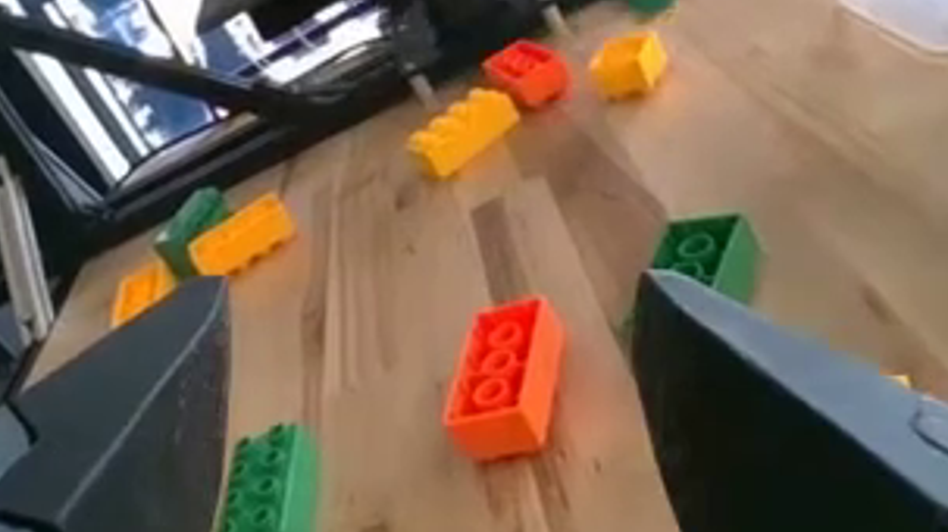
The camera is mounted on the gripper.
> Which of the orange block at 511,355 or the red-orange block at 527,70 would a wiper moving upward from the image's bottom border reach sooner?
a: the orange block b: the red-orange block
a: the orange block
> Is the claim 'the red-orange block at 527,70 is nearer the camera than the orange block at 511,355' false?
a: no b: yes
b: yes
